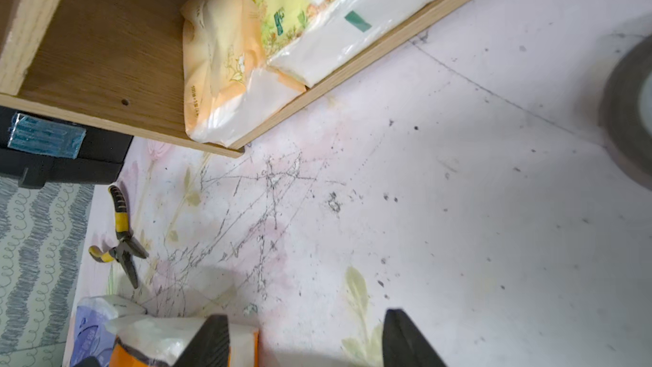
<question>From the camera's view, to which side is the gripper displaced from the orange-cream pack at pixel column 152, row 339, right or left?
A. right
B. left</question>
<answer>A</answer>
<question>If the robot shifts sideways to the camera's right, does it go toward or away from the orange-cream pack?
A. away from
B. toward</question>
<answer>A</answer>
